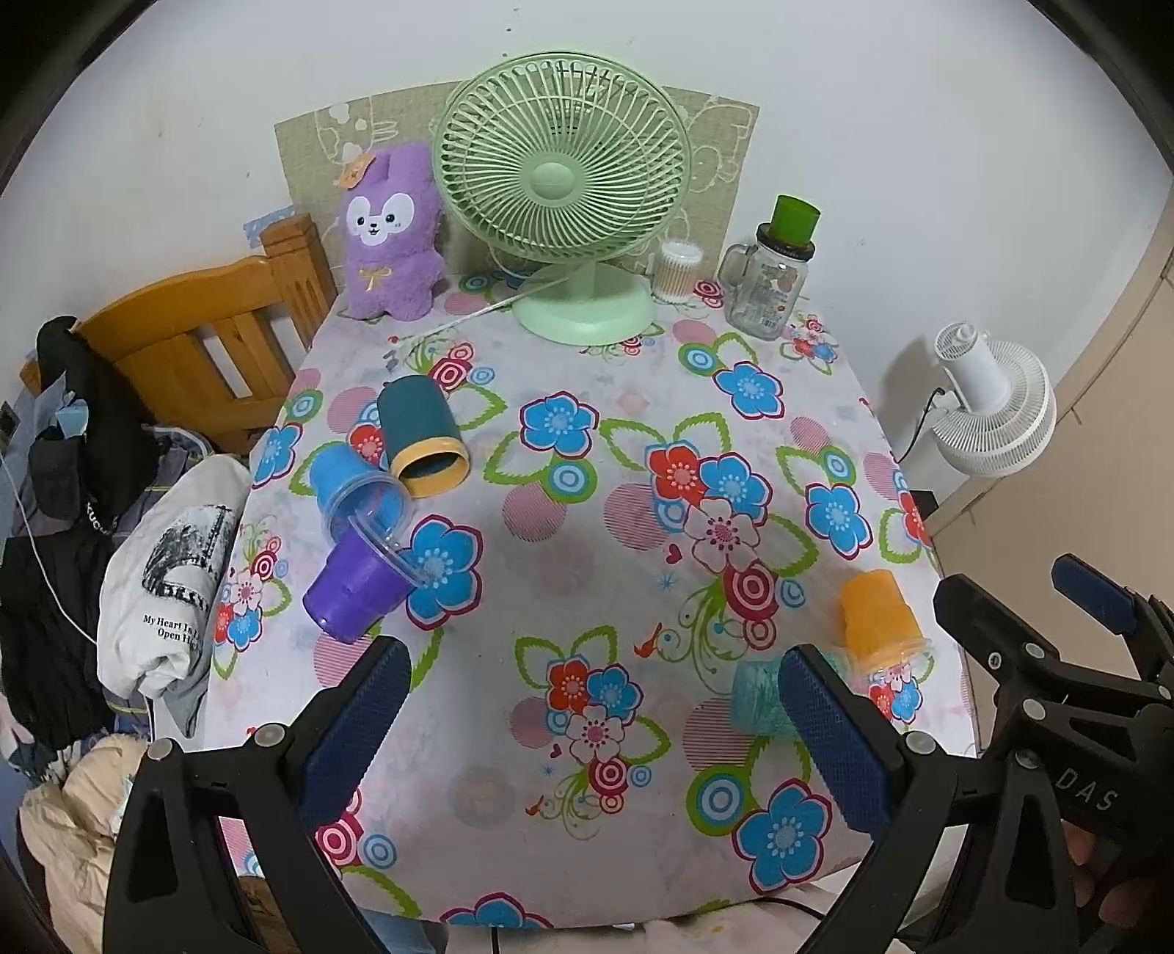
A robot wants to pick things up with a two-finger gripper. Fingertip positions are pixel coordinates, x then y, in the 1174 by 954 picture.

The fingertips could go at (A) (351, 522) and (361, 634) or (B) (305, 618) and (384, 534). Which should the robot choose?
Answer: B

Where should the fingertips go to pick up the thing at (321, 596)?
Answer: [[316, 632], [391, 542]]

